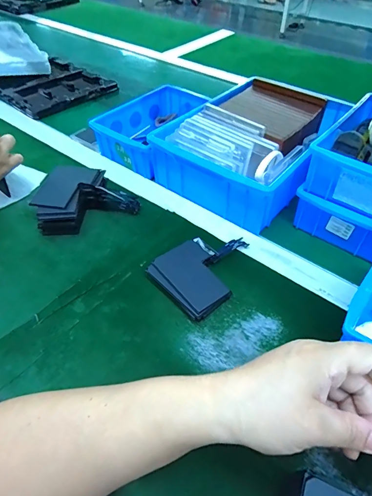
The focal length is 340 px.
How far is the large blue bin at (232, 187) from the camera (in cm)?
53.8
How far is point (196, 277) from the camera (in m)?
0.389
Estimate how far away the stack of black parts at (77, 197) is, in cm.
46.6
